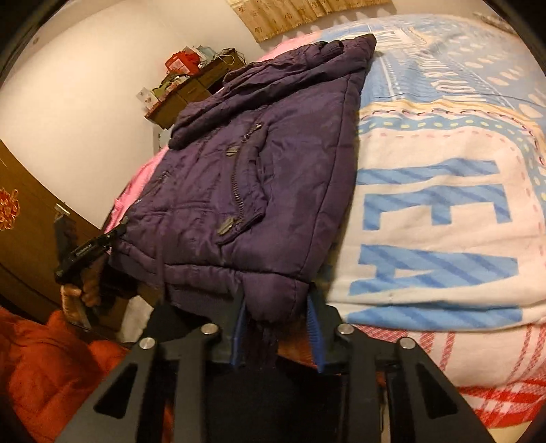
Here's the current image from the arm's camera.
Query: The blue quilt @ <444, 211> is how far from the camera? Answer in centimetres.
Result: It's 11cm away.
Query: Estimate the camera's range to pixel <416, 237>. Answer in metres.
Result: Pixel <416, 237> sits about 0.12m away.
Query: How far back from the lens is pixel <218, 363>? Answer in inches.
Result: Roughly 3in.
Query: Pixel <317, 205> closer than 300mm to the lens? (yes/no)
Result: yes
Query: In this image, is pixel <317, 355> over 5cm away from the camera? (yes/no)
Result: yes
